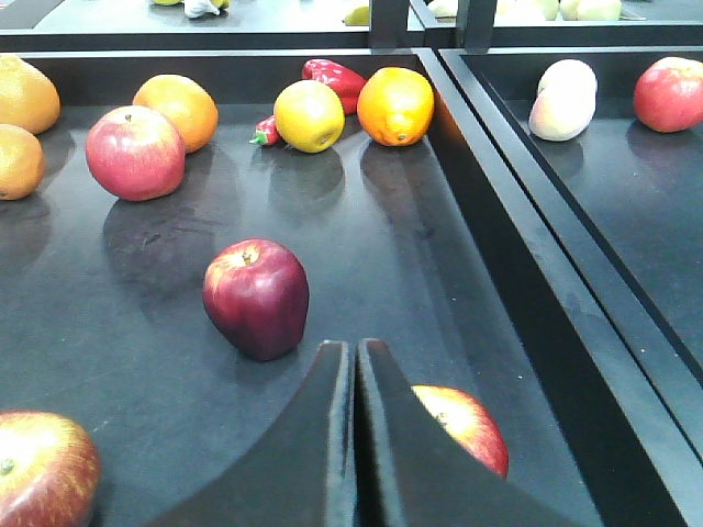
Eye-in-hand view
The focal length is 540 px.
In a left-right flipped copy of this picture, which side would the apple be on relative to the orange at pixel x=397, y=99, left or right? Answer: right
Drag the apple horizontally toward the nearest side edge of the frame. Which of its sides is at the back, right or left? Answer: right
